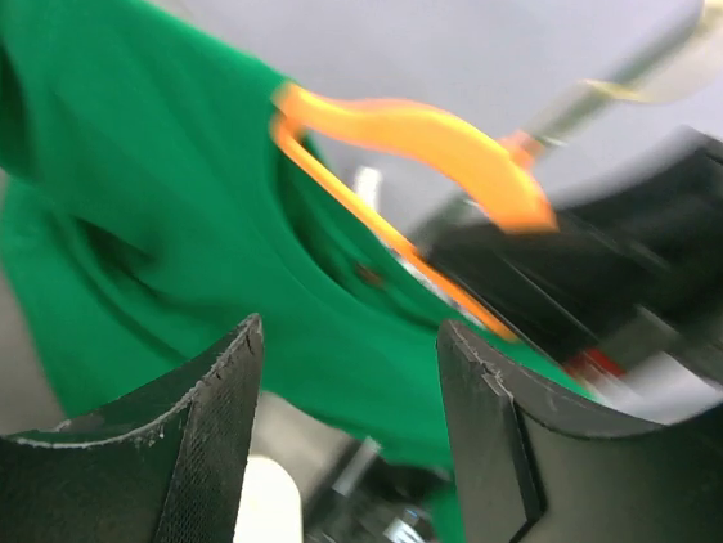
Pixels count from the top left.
So how far away from us is the surface at (470, 111) in this picture? In mm, please. roughly 618 millimetres
How far off is the surface at (588, 465) from whoever took this picture? In mm, please. roughly 56 millimetres
How much is the distance from the surface at (588, 465) to the surface at (233, 176)? In mm, please. roughly 217 millimetres
Is it the surface at (256, 103) or the surface at (290, 236) that's farther from the camera? the surface at (290, 236)
How much distance separates the camera from the surface at (233, 176)? In mm, please. roughly 243 millimetres
Is the distance from the camera to the surface at (34, 413) greater than the distance to the surface at (358, 228)? yep
